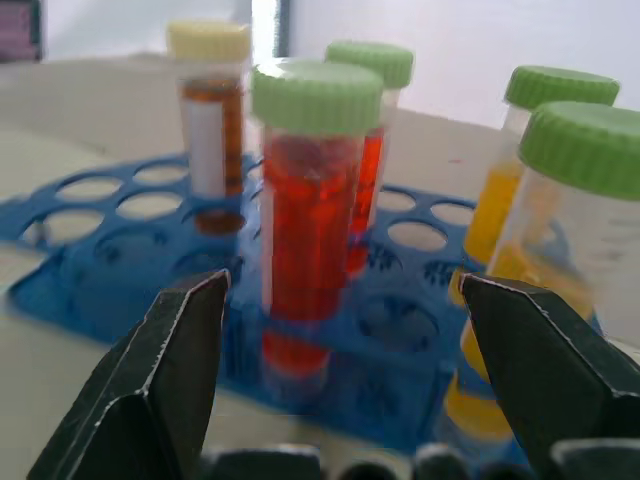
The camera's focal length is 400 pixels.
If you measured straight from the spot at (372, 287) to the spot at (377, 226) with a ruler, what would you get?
I get 5 cm.
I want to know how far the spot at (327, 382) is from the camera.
It's about 16 cm away.
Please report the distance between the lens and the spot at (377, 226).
Approximately 20 cm.
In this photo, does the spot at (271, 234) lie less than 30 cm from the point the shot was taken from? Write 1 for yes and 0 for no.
1
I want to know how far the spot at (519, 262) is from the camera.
10 cm from the camera.
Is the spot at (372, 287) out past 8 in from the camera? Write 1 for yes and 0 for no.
0
